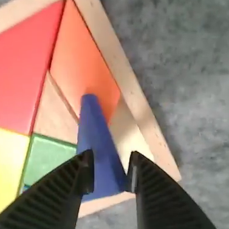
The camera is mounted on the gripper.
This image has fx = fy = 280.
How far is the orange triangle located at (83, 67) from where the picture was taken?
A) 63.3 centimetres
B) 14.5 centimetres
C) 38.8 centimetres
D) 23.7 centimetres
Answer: B) 14.5 centimetres
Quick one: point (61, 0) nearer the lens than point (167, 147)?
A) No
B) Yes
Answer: B) Yes
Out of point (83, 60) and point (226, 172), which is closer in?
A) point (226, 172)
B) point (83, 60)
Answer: B) point (83, 60)
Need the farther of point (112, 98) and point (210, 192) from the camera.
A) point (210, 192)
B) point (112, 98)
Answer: A) point (210, 192)
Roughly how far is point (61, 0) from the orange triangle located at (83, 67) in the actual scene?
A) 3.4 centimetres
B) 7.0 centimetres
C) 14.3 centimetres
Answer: A) 3.4 centimetres
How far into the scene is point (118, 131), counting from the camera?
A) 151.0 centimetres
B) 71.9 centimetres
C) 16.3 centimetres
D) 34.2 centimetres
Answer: C) 16.3 centimetres
